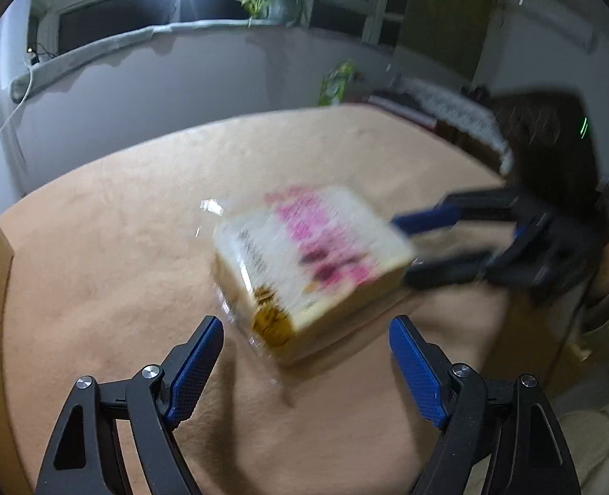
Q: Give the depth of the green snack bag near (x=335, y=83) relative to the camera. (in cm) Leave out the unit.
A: 84.2
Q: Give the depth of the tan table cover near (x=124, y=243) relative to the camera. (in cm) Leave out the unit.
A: 15.7
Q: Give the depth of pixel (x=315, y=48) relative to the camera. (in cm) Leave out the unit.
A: 74.1
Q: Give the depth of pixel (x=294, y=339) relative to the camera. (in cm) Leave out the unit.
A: 10.1
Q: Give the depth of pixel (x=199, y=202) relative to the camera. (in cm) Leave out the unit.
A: 19.9
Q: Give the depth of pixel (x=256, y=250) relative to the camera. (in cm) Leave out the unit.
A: 11.7
